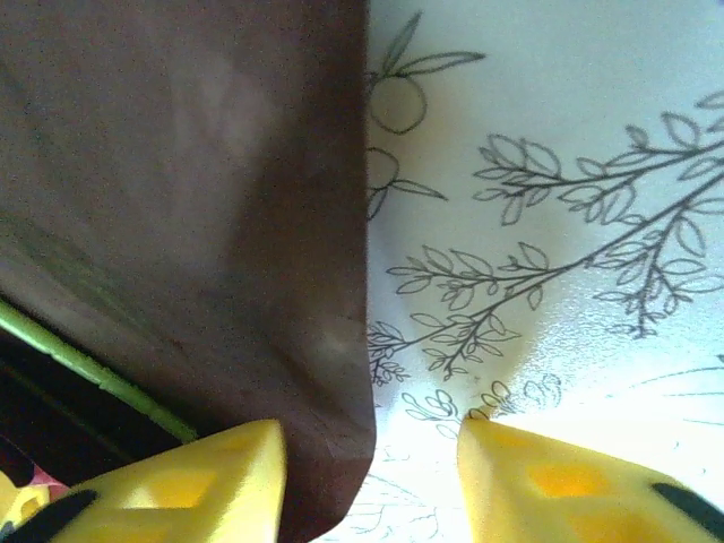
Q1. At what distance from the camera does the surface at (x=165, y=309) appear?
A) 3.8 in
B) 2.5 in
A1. A

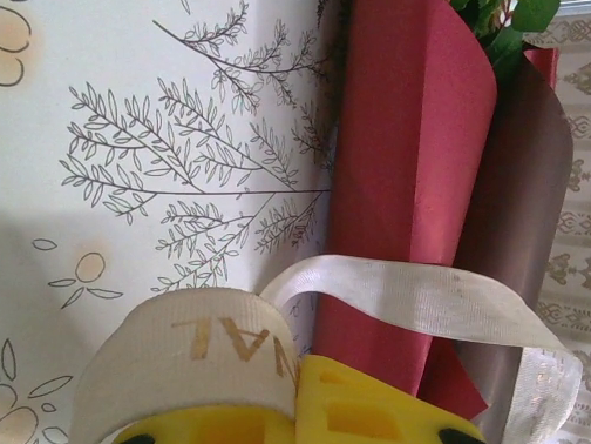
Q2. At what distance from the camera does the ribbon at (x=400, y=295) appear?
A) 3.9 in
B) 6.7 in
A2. B

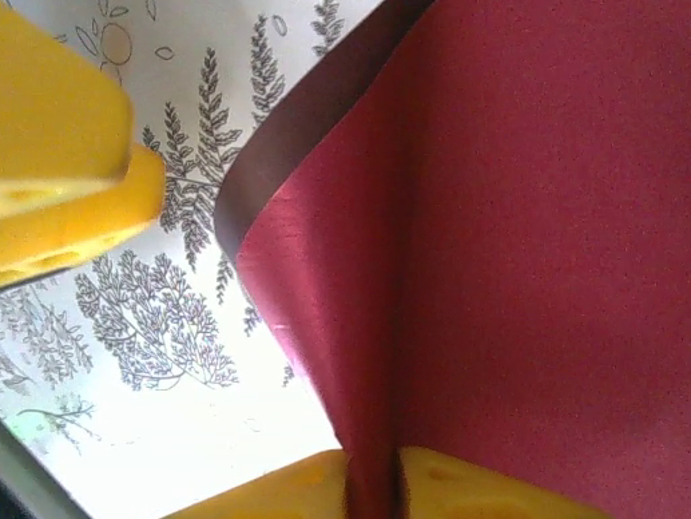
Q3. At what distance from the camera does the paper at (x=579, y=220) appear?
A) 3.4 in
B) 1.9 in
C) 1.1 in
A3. A

